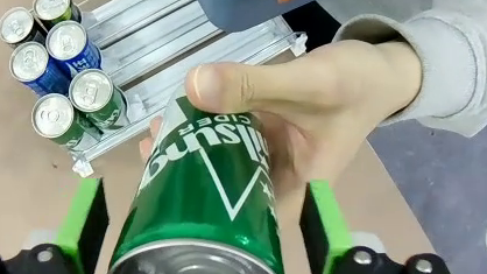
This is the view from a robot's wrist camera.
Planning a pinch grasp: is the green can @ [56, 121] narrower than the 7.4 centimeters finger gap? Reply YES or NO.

YES.

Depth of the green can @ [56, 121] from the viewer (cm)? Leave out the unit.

45.8

